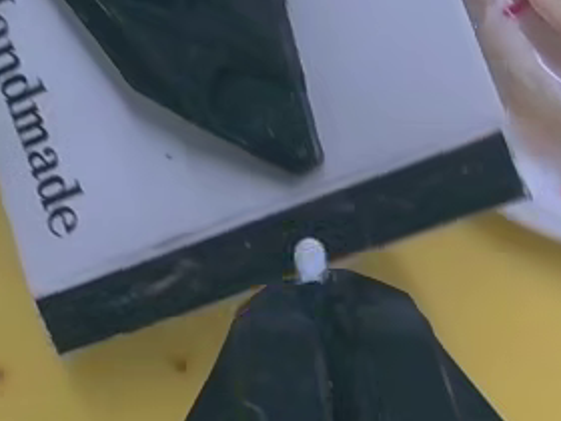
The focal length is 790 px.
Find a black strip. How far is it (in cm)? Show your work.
Location: (471, 179)
Opposite edges: (49, 332), (512, 164)
Apparent size = sqrt((512 - 49)^2 + (332 - 164)^2) = 493 px
True size: about 7.8 cm
Distance from the camera = focal length * true size / apparent size = 790 * 7.8 / 493 = 12.5 cm
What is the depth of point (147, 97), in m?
0.12
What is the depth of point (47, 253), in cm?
12.9
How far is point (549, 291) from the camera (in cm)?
18.7
